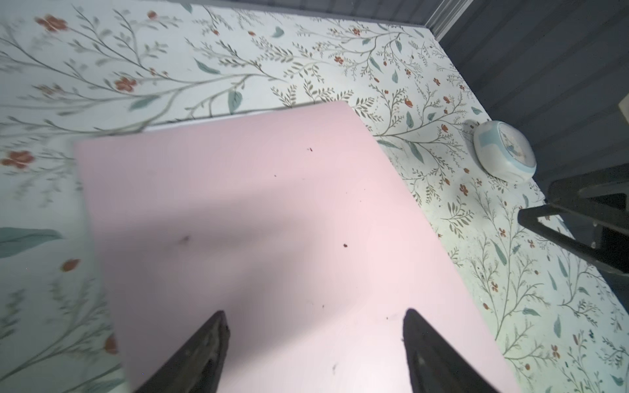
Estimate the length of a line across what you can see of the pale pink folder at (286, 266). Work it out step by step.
Real size: about 30.7 cm
Edge pixels: (107, 293), (440, 244)
Size in the image = sqrt((440 - 107)^2 + (293 - 244)^2) = 337 px
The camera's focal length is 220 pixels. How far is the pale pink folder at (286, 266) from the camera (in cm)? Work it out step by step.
Depth = focal length * real size / size in the image = 220 * 30.7 / 337 = 20.0 cm
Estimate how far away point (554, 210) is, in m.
0.221
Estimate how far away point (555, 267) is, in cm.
33.6
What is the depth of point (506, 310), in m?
0.266
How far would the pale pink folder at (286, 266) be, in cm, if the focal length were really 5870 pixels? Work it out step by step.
Depth = focal length * real size / size in the image = 5870 * 30.7 / 337 = 534.7 cm
